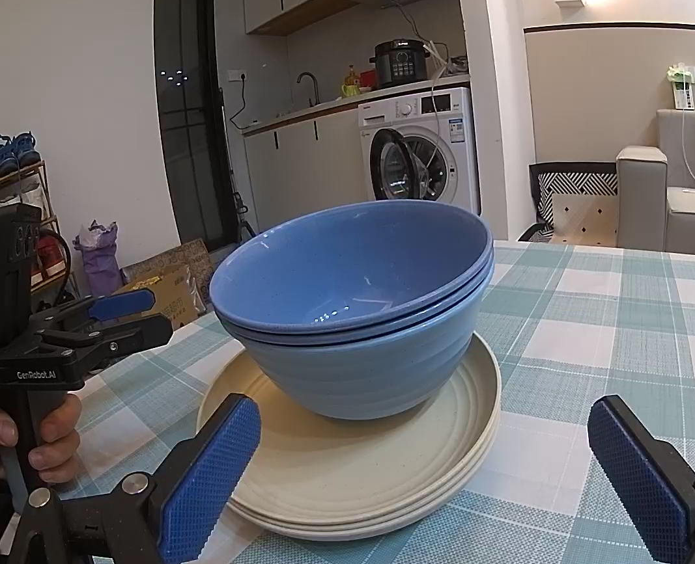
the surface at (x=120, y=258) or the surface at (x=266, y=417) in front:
surface at (x=266, y=417)
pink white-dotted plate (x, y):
not found
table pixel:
(x=634, y=332)
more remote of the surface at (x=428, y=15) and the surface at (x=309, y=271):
surface at (x=428, y=15)
